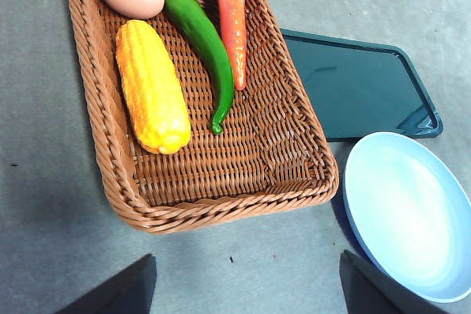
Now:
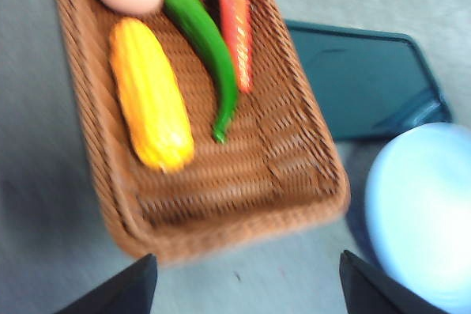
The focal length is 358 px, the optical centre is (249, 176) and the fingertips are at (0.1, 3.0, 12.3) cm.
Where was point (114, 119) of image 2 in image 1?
[118, 109]
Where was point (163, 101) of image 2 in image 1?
[164, 90]
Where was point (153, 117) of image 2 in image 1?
[155, 105]
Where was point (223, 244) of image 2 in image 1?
[219, 219]
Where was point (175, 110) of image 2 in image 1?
[175, 98]
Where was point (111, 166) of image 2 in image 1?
[114, 145]
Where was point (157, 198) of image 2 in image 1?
[156, 182]
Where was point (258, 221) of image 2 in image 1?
[253, 203]
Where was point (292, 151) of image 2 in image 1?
[284, 142]
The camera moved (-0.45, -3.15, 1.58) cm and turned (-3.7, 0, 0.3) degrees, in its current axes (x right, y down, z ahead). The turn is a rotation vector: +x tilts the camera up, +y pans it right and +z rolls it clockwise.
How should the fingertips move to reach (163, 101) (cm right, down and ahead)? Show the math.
Same point in image 1: (164, 90)
Lens distortion: small
Corrected for the turn = (164, 90) rotated by (3.7, 0, -0.3) degrees = (162, 66)
Shift in y = 66 - 101 = -35 px
Pixels from centre = 66 - 176 = -110 px
Depth = (focal length · move down - pixels from centre · move ahead) / shift = (358 · (-3.15) - (-110) · 1.58) / (-35) = (-1127.7 - (-173.8)) / (-35) = -953.9 / (-35) = 27.3 cm
Right of the camera = (x - centre x) · depth / focal length = (163 - 249) · 27.3 / 358 = -6.6 cm
Down from the camera = (y - centre y) · depth / focal length = (101 - 176) · 27.3 / 358 = -5.7 cm
From the fingertips = (right, down, depth) - fingertips = (-6.6, -5.7, 27.3) - (0.1, 3.0, 12.3) = (-6.7, -8.7, 15.0) cm
Between the fingers? no
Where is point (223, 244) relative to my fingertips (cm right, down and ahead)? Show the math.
Same point in image 1: (219, 219)
Lens distortion: small
Corrected for the turn = (219, 219) rotated by (3.7, 0, -0.3) degrees = (219, 196)
Shift in y = 196 - 244 = -48 px
Pixels from centre = 196 - 176 = 20 px
Depth = (focal length · move down - pixels from centre · move ahead) / shift = (358 · (-3.15) - 20 · 1.58) / (-48) = (-1127.7 - 31.6) / (-48) = -1159.3 / (-48) = 24.2 cm
Right of the camera = (x - centre x) · depth / focal length = (223 - 249) · 24.2 / 358 = -1.8 cm
Down from the camera = (y - centre y) · depth / focal length = (244 - 176) · 24.2 / 358 = 4.6 cm
From the fingertips = (right, down, depth) - fingertips = (-1.8, 4.6, 24.2) - (0.1, 3.0, 12.3) = (-1.9, 1.6, 11.9) cm
Between the fingers? no
